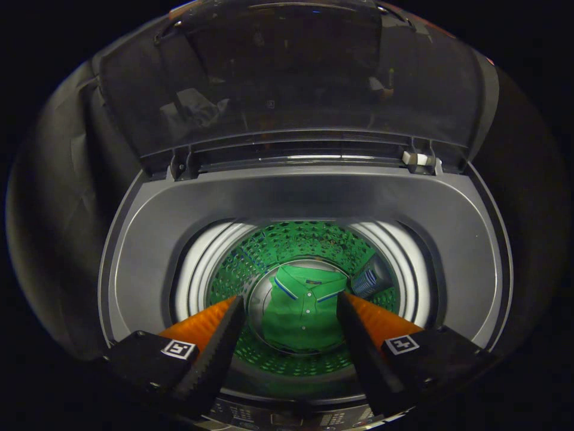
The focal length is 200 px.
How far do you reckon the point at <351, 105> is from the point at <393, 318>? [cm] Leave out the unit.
18.0
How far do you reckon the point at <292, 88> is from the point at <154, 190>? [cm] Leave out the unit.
15.5
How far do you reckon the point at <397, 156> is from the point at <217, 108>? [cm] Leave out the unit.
17.3
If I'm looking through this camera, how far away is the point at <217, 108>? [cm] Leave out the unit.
13.6
